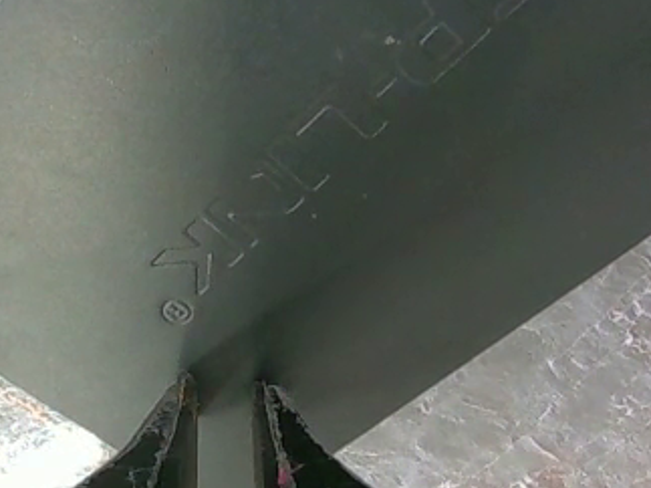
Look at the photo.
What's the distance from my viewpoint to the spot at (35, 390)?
Roughly 17.2 centimetres from the viewpoint.
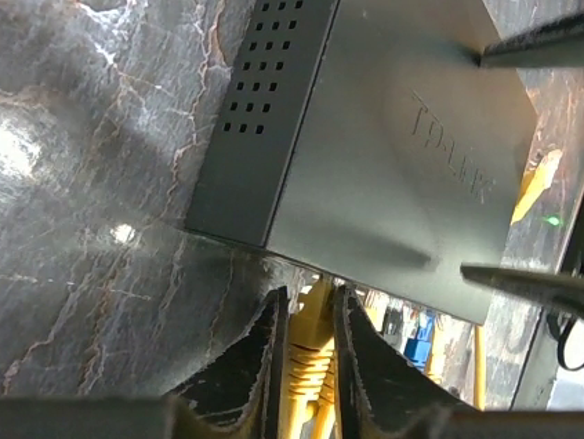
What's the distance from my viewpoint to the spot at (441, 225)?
Roughly 17.7 centimetres from the viewpoint.
